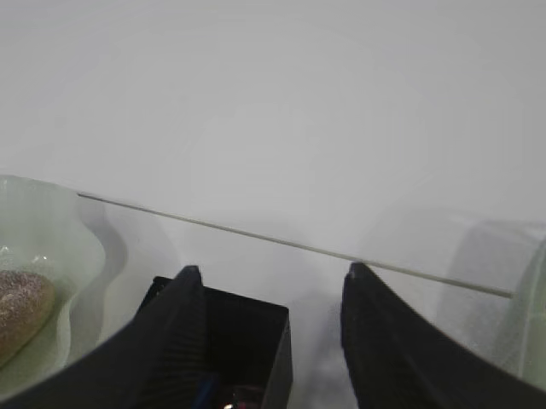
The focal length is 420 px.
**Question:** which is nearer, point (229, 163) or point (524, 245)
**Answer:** point (524, 245)

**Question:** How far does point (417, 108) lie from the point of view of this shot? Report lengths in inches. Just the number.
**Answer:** 17.6

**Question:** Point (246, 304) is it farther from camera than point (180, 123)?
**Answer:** No.

